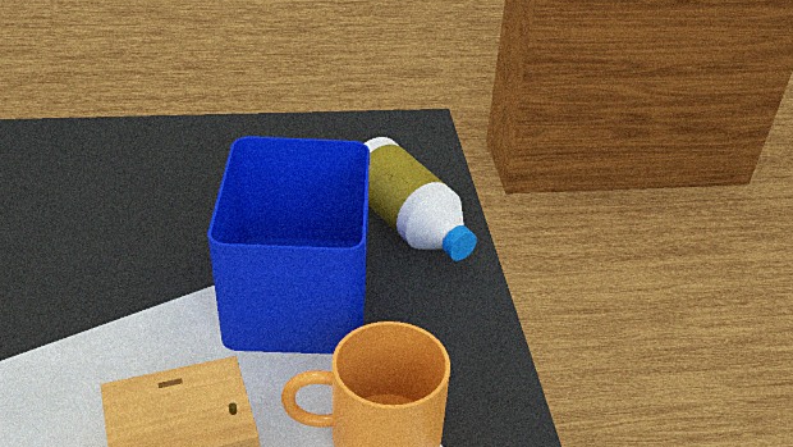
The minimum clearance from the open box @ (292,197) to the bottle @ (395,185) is 24 mm.
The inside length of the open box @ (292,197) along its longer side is 147 mm.
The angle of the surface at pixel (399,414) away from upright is 2 deg.
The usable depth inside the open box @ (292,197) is 111 mm.
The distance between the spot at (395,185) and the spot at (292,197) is 98 mm.
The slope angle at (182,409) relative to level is 0 deg.
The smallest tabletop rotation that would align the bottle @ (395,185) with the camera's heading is 36 deg.
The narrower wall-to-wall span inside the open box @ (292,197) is 115 mm.
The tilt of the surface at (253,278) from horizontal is 90 deg.
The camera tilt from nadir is 52 deg.
